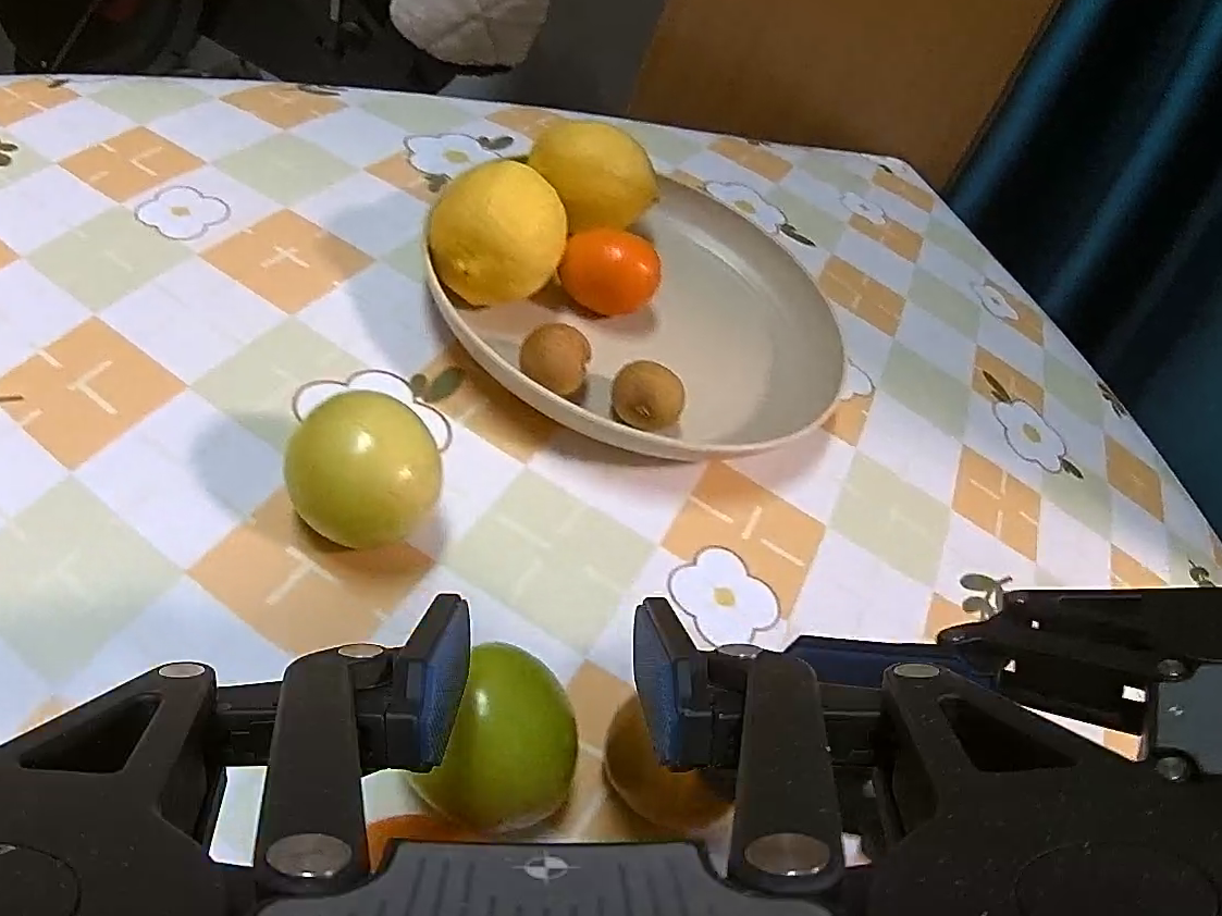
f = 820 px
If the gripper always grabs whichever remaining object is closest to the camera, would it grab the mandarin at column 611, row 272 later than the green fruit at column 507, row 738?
yes
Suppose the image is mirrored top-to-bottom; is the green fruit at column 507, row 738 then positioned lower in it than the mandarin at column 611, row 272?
no
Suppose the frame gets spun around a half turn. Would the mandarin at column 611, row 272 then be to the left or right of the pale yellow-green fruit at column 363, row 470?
left
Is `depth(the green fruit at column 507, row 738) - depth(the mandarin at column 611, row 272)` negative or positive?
negative
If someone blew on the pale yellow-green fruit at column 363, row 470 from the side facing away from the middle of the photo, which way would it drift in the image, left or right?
right
